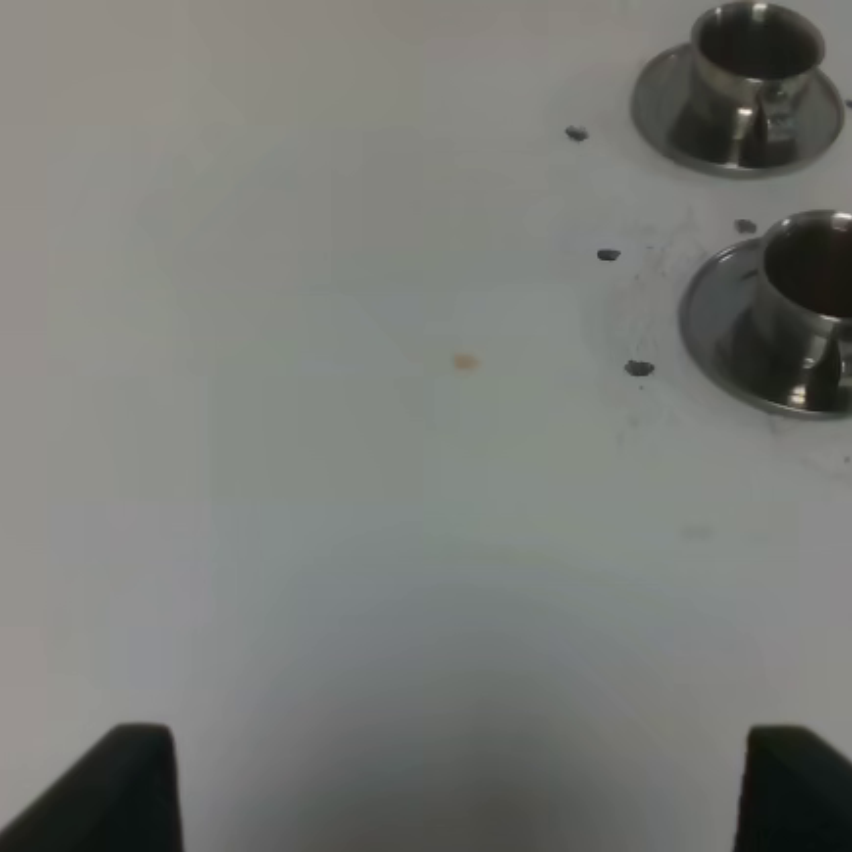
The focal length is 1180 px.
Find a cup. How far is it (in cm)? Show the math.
Location: (839, 275)
Edge pixels: (815, 383), (849, 214)
Size in the image = sqrt((849 - 815)**2 + (383 - 214)**2) = 172 px
Physical size ~ 6.7 cm
Depth = focal length * physical size / size in the image = 1180 * 6.7 / 172 = 46.0 cm
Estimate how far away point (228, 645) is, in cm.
40.0
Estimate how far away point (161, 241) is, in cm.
50.5
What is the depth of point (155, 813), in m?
0.11
